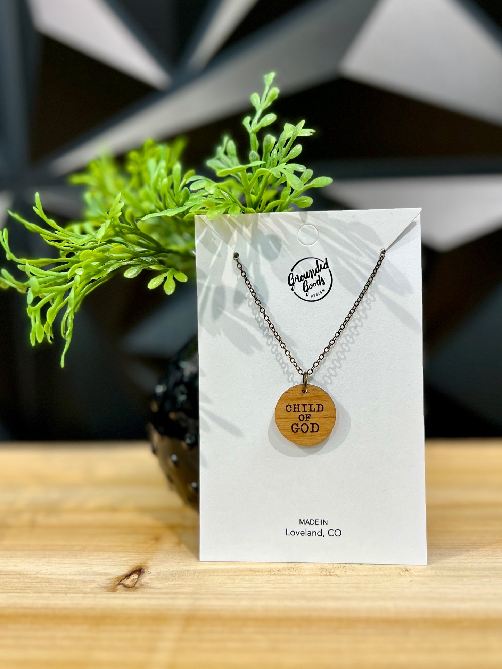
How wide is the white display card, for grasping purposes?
8.7 centimeters

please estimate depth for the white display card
25.9 centimeters

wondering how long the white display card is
13.7 centimeters

